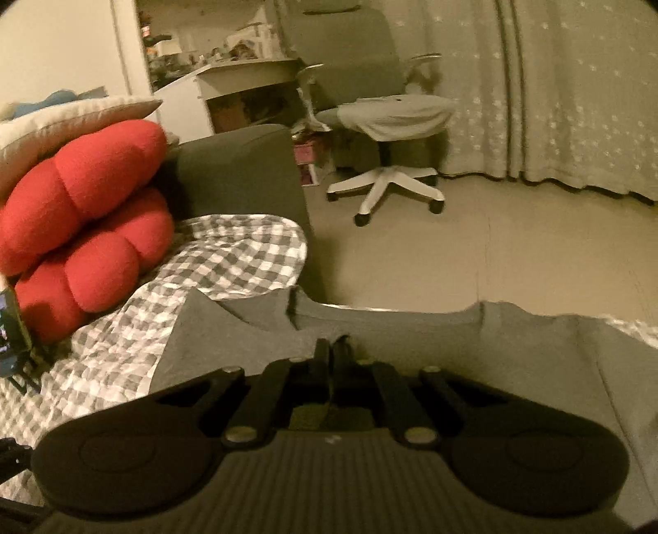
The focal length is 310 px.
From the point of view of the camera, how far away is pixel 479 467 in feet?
0.15

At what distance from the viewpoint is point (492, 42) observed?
0.96m

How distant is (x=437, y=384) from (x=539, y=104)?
5.234 ft

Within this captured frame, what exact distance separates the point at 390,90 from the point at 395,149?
30.5 centimetres

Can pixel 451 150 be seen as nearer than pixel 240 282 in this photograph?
No

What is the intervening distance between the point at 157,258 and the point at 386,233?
89.1 centimetres

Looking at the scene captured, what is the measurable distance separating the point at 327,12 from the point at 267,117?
67.2cm

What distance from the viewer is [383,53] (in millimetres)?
1158

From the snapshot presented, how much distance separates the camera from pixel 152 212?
0.41 metres

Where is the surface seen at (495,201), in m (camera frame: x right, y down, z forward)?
(0.752, -0.330, 1.217)

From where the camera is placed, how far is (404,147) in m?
1.42

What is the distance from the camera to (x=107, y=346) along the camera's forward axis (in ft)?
0.94

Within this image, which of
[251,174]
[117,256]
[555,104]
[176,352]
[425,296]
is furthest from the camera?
[555,104]

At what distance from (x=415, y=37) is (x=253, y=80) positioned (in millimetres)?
830

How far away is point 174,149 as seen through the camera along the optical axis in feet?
1.55

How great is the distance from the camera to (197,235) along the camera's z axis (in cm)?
50.9

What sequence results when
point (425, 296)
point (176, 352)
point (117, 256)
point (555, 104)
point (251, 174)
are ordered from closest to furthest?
1. point (176, 352)
2. point (117, 256)
3. point (251, 174)
4. point (425, 296)
5. point (555, 104)

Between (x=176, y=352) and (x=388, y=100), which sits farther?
(x=388, y=100)

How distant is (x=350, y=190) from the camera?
1.51 m

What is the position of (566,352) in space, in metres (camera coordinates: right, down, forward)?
(0.175, 0.058, 0.171)

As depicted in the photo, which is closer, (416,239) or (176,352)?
(176,352)

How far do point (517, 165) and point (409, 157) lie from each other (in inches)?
22.62

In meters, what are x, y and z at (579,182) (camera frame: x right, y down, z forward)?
(1.279, -0.473, 1.128)
